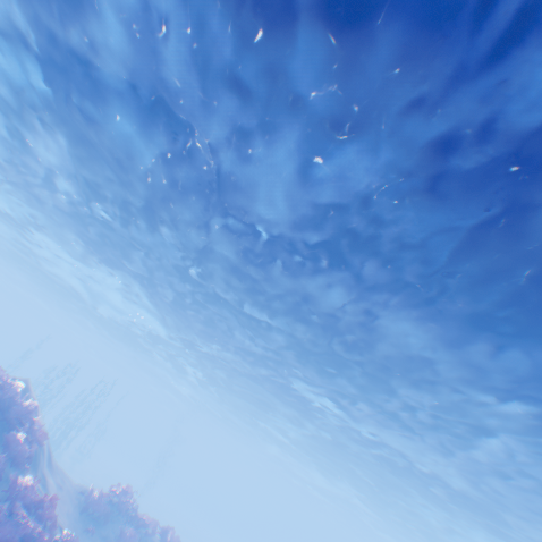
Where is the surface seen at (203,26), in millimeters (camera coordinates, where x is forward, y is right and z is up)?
(7722, -1530, 5499)

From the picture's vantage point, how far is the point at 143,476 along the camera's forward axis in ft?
225

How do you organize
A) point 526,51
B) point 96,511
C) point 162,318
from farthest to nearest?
point 162,318, point 96,511, point 526,51

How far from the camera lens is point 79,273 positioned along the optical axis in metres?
30.2

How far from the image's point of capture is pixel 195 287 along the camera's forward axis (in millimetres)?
19687

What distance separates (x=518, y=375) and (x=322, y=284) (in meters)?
6.57

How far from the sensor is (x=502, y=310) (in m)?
10.4

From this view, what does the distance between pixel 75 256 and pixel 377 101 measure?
2619cm

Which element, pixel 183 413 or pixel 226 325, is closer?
pixel 226 325

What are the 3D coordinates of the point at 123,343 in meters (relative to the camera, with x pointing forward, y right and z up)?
(46.22, -19.40, -9.28)

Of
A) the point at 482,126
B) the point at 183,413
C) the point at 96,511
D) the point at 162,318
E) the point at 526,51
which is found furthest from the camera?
the point at 183,413

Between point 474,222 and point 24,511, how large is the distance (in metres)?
14.5

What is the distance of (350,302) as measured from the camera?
535 inches

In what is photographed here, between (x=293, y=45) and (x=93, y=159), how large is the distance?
35.0 ft

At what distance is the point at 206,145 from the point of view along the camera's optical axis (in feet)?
34.9

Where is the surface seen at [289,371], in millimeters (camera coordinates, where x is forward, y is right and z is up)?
(22594, 1012, -6009)

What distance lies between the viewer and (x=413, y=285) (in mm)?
11286

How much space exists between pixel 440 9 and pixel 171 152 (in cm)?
840

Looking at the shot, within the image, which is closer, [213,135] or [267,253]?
[213,135]

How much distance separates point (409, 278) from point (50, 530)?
536 inches

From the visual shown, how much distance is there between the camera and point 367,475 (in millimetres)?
33140

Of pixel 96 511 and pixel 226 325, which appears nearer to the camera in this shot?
pixel 96 511

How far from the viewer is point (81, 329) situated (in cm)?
5737
